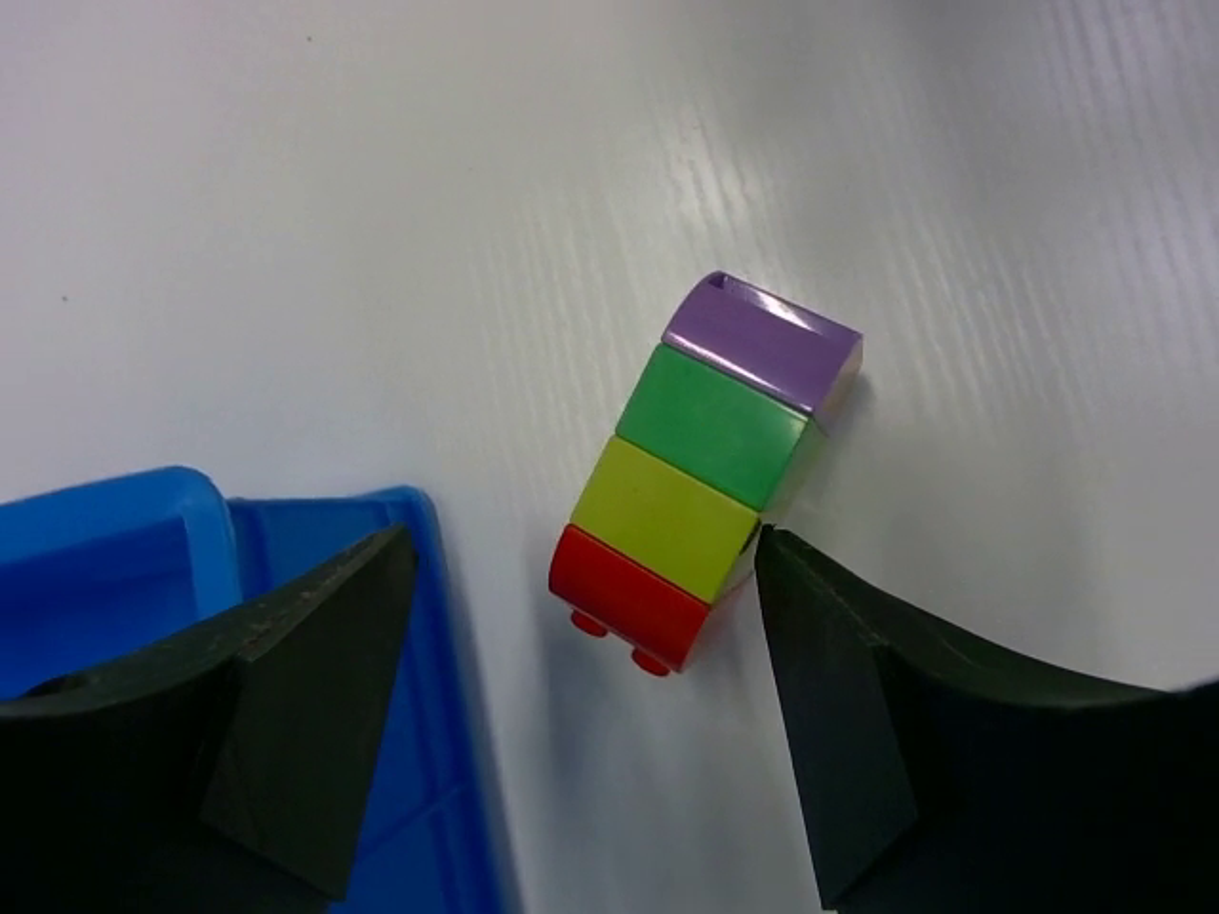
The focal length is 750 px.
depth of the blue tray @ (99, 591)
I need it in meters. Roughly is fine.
0.25 metres

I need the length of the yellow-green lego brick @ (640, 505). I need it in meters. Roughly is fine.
0.03 metres

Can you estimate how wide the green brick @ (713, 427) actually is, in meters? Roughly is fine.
0.02 metres

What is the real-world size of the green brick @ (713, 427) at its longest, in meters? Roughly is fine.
0.03 metres

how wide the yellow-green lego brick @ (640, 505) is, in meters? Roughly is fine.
0.02 metres

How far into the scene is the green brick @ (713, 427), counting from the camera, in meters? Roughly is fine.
0.14 metres

